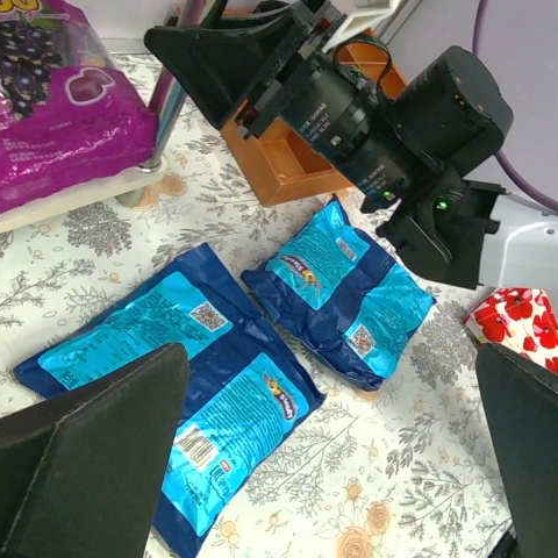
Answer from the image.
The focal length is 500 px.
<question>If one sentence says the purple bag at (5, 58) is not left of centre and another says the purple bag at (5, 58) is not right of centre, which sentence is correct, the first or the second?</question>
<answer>The second</answer>
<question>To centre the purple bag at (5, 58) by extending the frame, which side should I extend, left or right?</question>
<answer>Left</answer>
